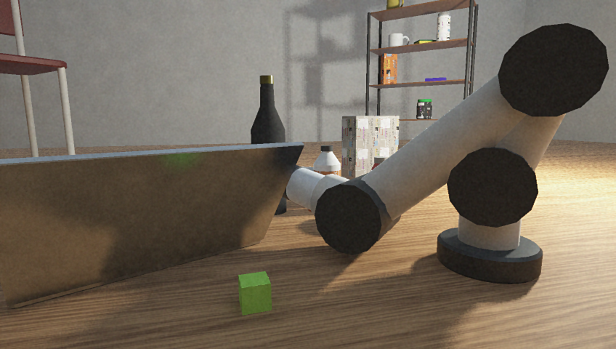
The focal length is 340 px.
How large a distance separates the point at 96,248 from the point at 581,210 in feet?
3.081

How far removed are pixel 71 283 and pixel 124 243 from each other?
0.078 m

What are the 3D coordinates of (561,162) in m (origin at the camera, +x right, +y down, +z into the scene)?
(1.191, -0.056, 1.598)

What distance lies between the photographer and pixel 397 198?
466mm

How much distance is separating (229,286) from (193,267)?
86mm

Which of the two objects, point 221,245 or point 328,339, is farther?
point 221,245

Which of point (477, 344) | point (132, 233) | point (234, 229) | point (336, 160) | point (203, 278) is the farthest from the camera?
point (336, 160)

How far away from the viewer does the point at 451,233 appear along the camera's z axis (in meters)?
0.516

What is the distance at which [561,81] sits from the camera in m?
0.376

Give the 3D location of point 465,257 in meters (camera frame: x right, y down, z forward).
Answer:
(0.205, 0.108, 0.445)

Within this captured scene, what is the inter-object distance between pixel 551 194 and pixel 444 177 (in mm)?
686

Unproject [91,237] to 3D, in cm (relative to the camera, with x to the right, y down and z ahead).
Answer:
(-23.7, 6.9, 37.3)

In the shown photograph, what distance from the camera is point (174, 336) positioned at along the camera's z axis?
33.2 centimetres

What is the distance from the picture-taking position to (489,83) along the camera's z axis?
0.434 m

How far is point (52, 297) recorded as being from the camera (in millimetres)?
401

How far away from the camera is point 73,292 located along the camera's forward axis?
16.28 inches

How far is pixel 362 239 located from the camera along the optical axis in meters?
0.466

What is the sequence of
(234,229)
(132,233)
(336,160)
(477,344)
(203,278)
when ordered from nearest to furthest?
(477,344) → (132,233) → (203,278) → (234,229) → (336,160)

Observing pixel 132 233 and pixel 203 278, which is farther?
pixel 203 278

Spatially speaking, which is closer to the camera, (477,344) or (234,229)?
(477,344)

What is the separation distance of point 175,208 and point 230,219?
0.095 m

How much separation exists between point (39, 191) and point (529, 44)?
1.718 ft

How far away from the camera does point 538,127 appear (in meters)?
0.409
